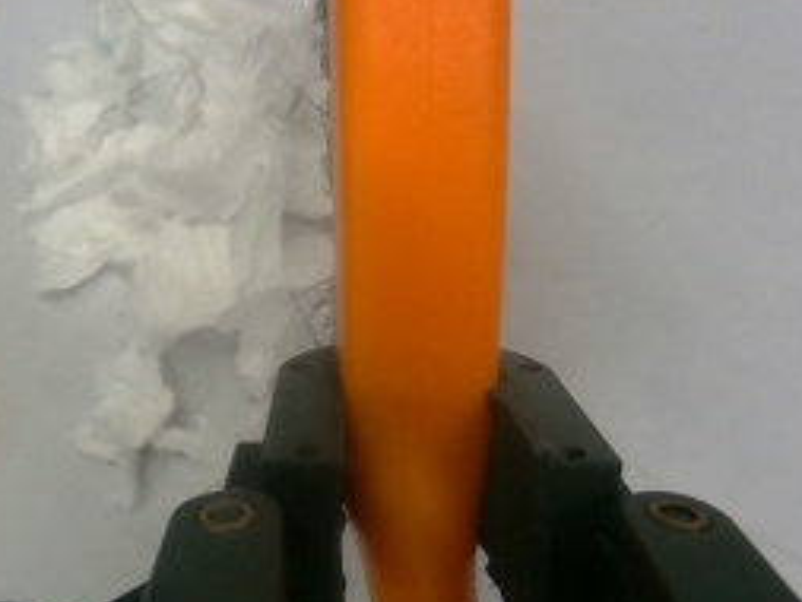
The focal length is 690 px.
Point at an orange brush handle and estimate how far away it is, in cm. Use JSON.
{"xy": [420, 36], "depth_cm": 8.2}
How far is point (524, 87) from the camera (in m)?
0.195
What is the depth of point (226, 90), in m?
0.217
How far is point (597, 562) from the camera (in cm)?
7.7
